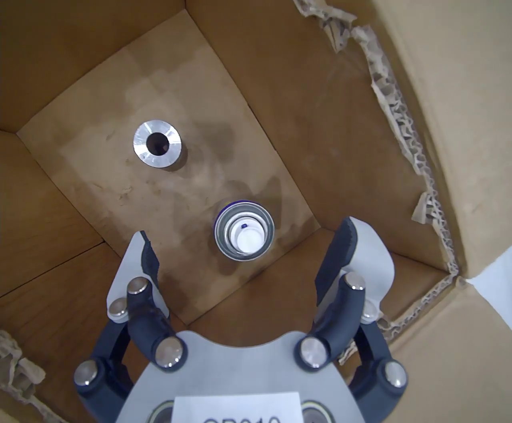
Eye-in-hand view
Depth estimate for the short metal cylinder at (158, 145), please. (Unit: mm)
Its depth is about 174mm.
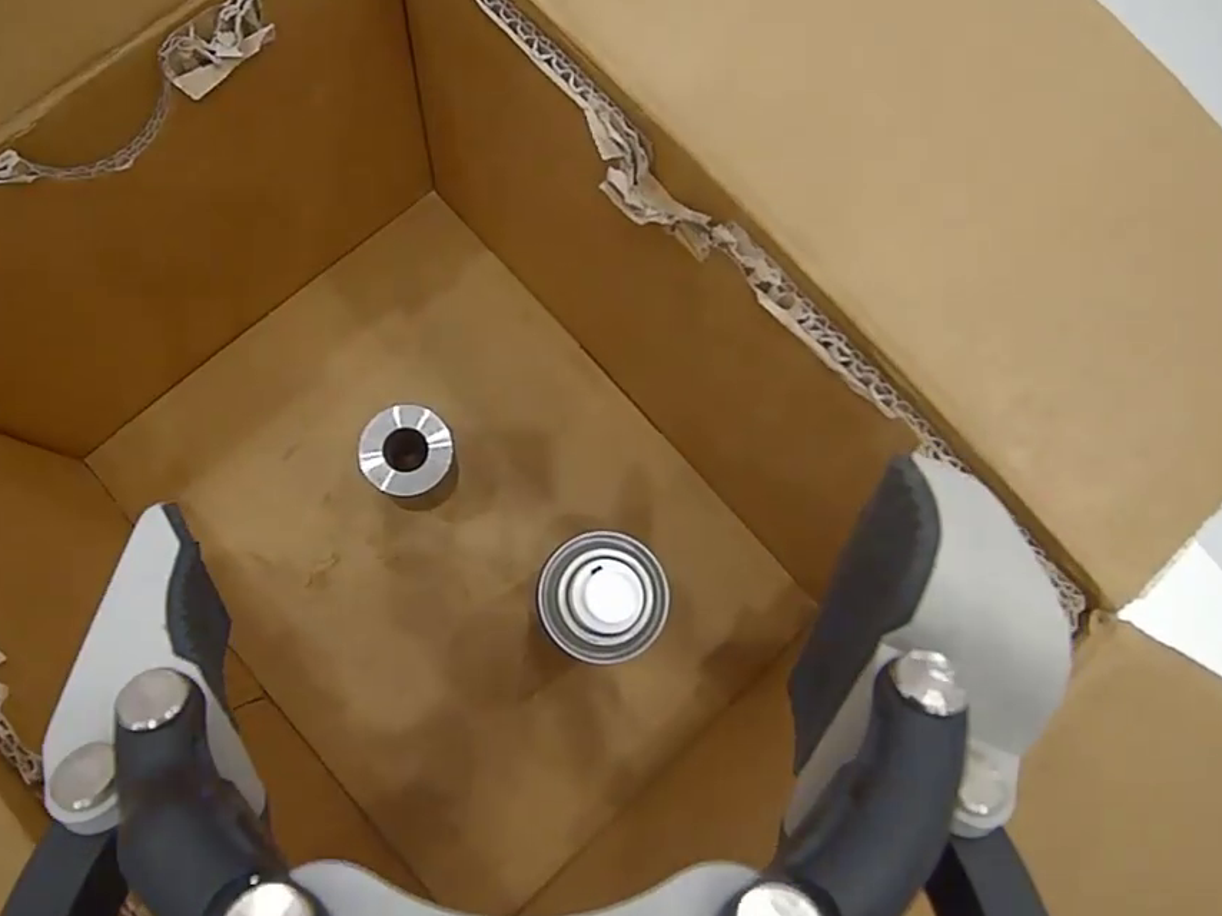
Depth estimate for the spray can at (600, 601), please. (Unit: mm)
Its depth is about 221mm.
